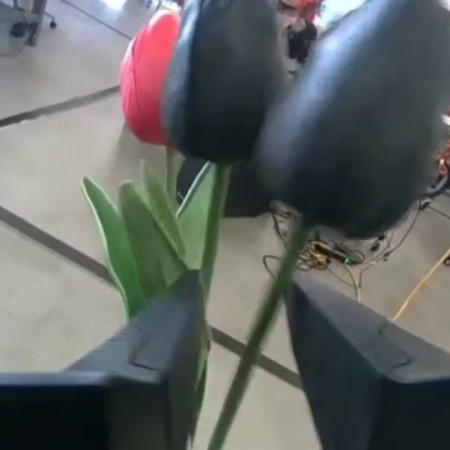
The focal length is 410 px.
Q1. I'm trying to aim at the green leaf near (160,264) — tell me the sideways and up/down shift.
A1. 2.6 cm left and 0.4 cm up, then it's aligned.

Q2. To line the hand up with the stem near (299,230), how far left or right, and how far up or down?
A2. You'd go 0.7 cm right and 2.4 cm up.

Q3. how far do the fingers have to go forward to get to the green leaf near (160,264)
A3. Around 0.8 cm to go.

